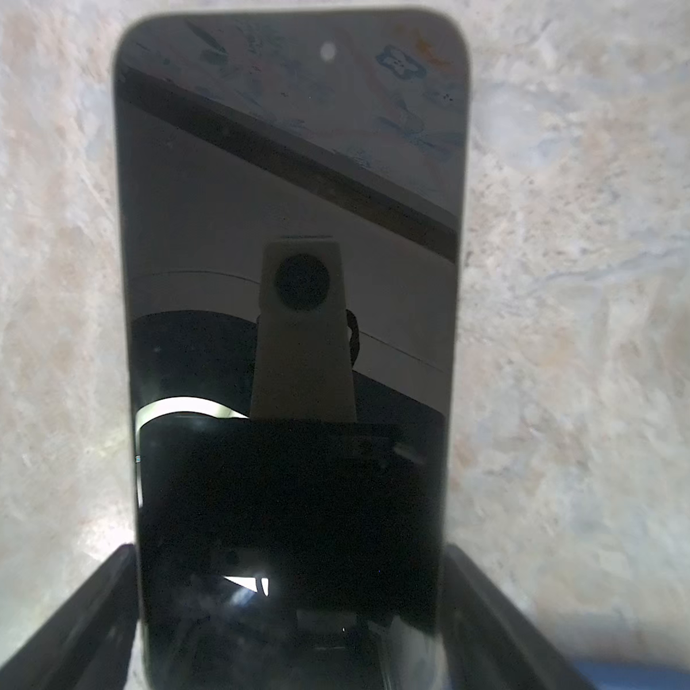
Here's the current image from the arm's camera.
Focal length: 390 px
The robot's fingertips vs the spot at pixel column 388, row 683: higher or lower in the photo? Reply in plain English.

In the photo, the robot's fingertips appear higher than the spot at pixel column 388, row 683.

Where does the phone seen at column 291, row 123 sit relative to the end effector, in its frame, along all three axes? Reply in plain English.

0.1 in right, 3.5 in up and 1.1 in forward to get there.

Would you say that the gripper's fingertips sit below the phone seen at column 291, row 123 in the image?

Yes.

